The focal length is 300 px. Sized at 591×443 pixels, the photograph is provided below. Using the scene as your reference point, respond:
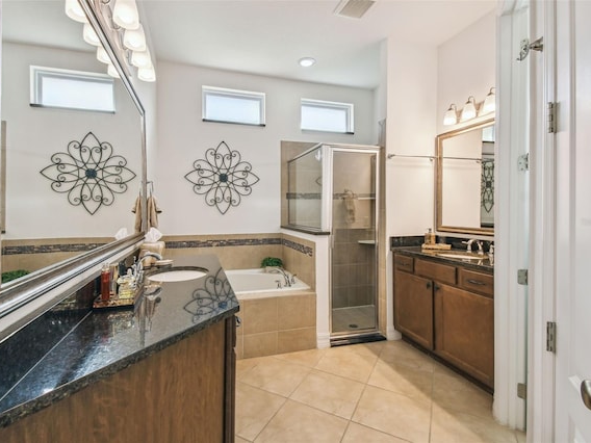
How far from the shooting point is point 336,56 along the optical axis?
3.16 metres

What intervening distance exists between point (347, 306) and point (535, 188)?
218 cm

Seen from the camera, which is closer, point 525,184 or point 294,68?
point 525,184

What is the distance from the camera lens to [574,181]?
2.61ft

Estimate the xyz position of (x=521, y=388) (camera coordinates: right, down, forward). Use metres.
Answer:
(1.24, 0.92, 1.68)

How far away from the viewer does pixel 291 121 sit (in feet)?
12.2

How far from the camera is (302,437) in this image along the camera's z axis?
1.62 meters

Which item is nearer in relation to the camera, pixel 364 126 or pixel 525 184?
pixel 525 184

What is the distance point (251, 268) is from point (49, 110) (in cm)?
282

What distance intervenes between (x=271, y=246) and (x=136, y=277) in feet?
7.63

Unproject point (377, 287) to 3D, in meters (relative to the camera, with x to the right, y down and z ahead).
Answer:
(0.81, 0.66, 2.99)

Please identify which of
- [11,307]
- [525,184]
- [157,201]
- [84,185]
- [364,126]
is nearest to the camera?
[11,307]

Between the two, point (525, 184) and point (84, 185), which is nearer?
point (84, 185)

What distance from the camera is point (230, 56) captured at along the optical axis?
10.2 ft

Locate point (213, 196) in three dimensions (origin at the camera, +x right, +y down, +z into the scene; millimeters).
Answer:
(-966, -300, 3441)

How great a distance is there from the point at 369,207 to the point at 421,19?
1.68m

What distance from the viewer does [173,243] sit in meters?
3.30

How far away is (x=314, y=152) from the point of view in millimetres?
3058

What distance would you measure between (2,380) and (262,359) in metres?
2.10

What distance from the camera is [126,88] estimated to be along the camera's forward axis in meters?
1.70

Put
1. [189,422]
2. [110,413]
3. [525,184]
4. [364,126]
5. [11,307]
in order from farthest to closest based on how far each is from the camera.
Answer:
[364,126] > [525,184] > [189,422] > [110,413] > [11,307]

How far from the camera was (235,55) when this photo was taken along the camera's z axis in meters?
3.09

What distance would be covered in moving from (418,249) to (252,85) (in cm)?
264
